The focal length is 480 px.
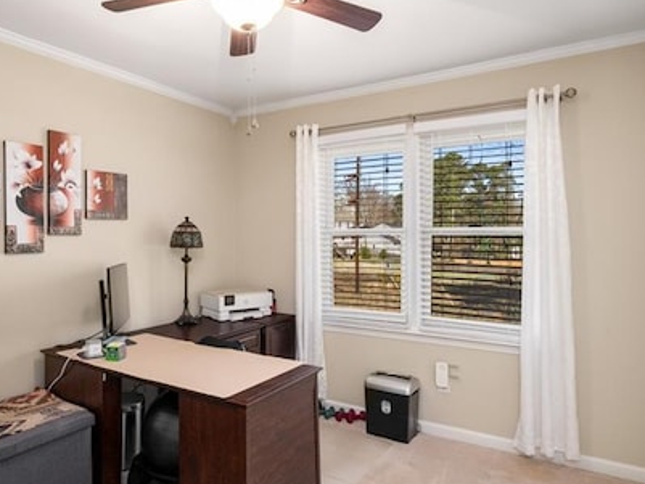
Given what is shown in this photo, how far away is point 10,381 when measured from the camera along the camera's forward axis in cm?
251

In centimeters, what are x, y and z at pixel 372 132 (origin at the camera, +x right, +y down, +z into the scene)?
(37, -84, 369)

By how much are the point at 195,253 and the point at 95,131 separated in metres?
1.29

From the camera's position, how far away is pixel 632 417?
295 centimetres

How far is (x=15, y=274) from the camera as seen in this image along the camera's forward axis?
2537 mm

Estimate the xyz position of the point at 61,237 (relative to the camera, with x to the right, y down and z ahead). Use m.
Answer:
(-1.62, -0.03, 2.80)

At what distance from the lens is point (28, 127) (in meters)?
2.61

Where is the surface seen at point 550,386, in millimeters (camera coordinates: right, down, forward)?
(1362, 874, 3062)

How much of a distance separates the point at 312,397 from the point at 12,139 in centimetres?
219

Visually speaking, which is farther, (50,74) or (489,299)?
(489,299)

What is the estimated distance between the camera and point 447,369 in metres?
3.45

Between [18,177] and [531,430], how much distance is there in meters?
3.43

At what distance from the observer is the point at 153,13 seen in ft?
7.78

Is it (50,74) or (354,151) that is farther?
(354,151)

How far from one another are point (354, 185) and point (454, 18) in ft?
5.02

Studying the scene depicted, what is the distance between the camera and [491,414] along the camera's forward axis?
10.9ft

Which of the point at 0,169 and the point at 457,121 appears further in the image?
the point at 457,121

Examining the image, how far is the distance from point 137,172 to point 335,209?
1.59 meters

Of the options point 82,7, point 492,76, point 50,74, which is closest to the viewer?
point 82,7

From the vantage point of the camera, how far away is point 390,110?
365 cm

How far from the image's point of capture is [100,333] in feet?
9.93

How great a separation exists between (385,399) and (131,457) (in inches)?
67.1

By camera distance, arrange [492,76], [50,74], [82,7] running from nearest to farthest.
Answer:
[82,7] → [50,74] → [492,76]
